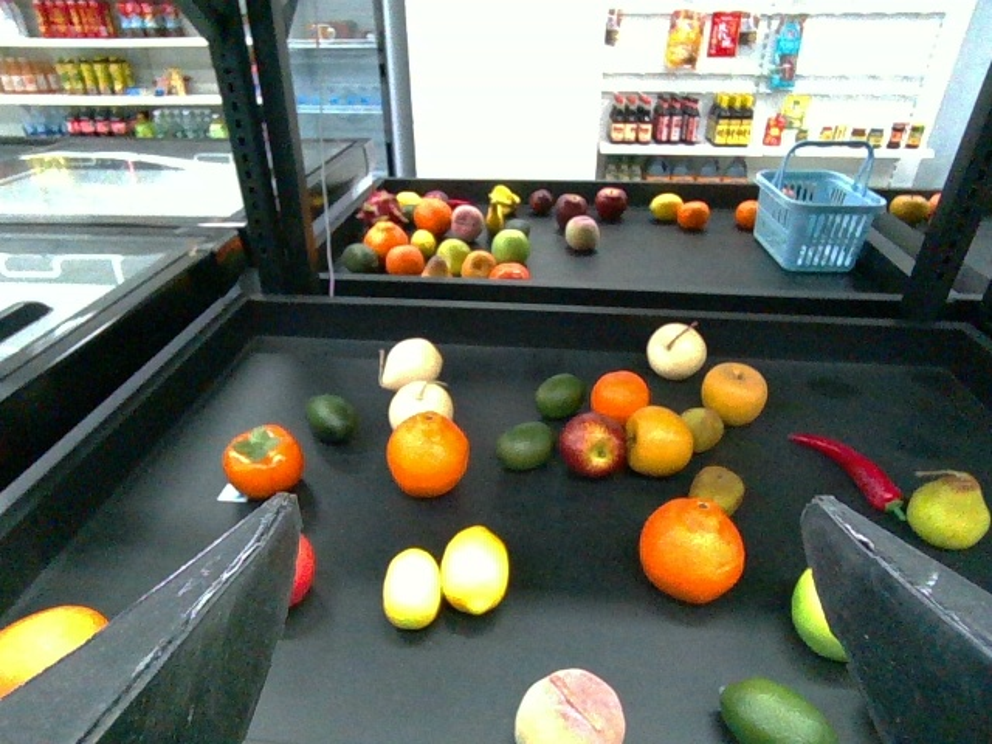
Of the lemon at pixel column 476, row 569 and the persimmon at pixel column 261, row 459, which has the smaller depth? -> The lemon
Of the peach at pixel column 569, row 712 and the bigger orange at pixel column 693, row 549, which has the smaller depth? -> The peach
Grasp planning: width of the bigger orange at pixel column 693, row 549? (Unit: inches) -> Approx. 4.1 inches
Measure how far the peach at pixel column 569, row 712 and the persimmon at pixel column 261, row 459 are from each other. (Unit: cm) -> Approx. 44.6 centimeters
